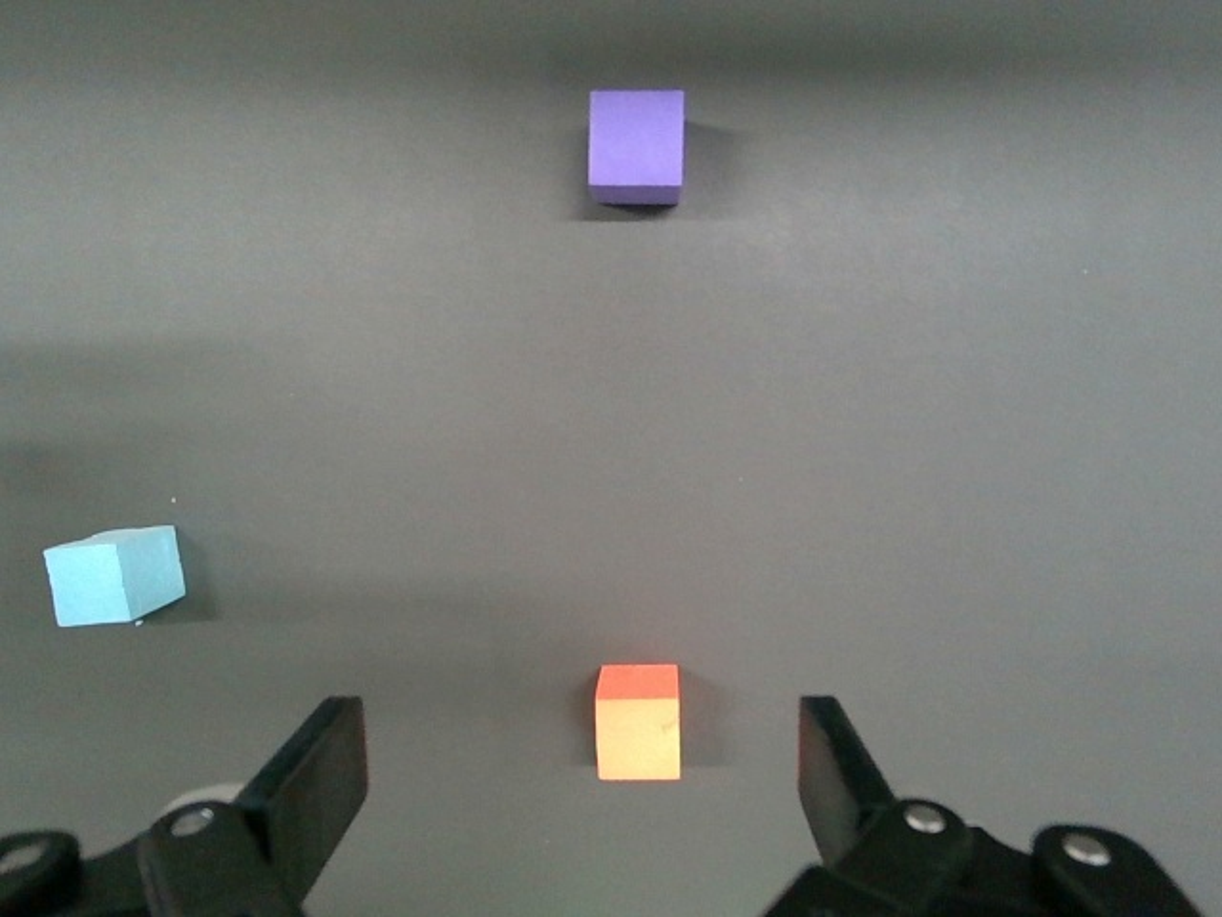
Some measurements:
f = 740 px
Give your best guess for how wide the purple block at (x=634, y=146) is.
It's about 0.063 meters across.
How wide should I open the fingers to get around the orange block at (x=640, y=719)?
It measures about 0.062 meters.
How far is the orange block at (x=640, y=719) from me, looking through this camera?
The camera is 0.534 meters from the orange block at (x=640, y=719).
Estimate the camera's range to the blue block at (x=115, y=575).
Roughly 0.537 meters.
